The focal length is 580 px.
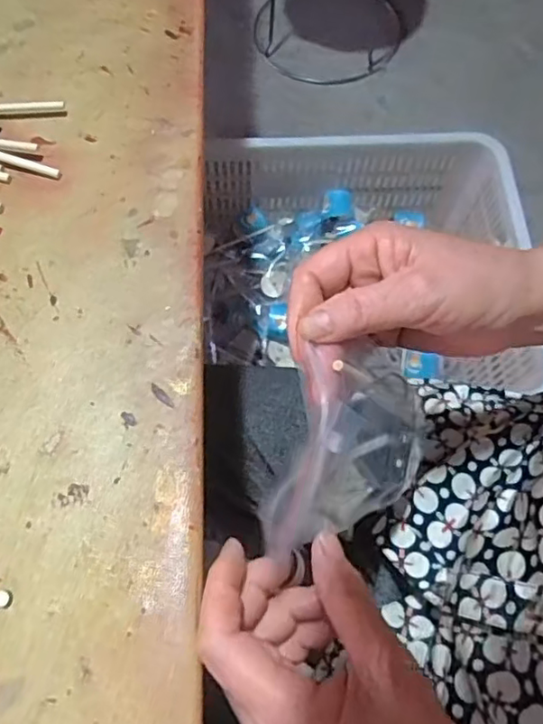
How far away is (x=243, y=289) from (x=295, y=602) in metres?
0.714

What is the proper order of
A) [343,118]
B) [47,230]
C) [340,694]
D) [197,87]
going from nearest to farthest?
[340,694], [47,230], [197,87], [343,118]

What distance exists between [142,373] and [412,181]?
2.626 feet

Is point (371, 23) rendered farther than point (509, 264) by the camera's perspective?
Yes

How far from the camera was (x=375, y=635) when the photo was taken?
0.859 feet

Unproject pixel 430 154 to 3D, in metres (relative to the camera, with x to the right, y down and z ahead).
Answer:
(0.243, -0.323, 0.901)

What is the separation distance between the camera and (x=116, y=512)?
0.903ft

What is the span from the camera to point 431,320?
27.9 cm

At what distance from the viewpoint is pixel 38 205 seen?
0.330m

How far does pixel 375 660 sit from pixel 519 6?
5.122 ft

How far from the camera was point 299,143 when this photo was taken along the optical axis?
2.834 feet

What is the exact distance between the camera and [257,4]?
4.271 feet

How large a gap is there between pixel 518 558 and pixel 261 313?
0.622 meters

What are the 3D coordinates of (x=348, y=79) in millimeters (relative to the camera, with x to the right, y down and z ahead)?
(173, -643, 1288)

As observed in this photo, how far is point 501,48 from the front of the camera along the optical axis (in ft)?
4.383

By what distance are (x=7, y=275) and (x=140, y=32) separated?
196 mm

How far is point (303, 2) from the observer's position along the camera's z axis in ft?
4.279

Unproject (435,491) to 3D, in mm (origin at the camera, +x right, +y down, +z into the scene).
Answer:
(114, 89, 441)

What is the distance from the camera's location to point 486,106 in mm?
1361

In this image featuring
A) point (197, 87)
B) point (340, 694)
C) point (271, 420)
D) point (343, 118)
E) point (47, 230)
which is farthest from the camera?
point (343, 118)

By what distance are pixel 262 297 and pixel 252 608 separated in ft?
2.351

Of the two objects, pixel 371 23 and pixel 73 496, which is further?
pixel 371 23

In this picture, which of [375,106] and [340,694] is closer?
[340,694]
